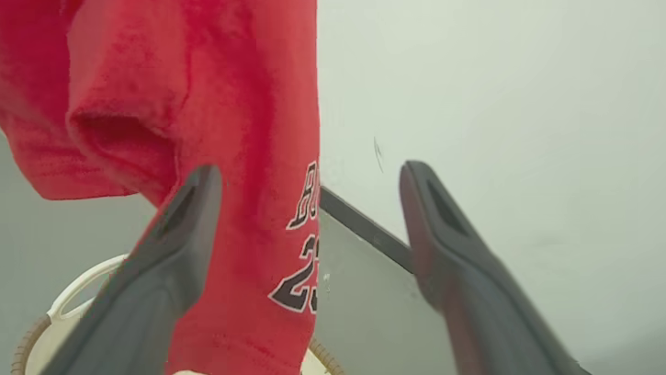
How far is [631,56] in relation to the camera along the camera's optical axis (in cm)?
46.5

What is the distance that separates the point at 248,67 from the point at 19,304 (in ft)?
2.09

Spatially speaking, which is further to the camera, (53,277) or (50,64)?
(53,277)

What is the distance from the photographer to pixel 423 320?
724 mm

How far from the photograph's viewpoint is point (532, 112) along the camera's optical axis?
21.55 inches

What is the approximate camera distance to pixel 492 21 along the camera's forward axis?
1.733 ft

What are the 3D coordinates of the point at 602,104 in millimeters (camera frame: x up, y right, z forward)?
(89, 283, 500)

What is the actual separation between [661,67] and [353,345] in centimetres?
49.0

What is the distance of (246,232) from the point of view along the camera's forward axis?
0.478 ft

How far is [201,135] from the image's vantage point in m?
0.12

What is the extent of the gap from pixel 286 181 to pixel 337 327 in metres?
0.58

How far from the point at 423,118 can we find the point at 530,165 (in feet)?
0.48

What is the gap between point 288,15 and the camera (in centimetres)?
11.8

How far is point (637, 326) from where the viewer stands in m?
0.58

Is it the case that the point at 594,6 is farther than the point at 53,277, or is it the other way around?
the point at 53,277

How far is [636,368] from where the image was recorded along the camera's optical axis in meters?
0.61

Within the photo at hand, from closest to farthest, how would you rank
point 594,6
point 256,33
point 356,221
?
point 256,33
point 594,6
point 356,221

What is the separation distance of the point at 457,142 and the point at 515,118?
0.08 m

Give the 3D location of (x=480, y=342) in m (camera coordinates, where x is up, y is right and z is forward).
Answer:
(-0.022, 0.021, 0.070)

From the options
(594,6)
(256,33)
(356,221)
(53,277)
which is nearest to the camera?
(256,33)

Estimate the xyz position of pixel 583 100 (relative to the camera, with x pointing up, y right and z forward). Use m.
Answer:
(0.095, 0.269, 0.509)

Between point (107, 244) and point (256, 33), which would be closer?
point (256, 33)

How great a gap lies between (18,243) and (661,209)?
83.9cm
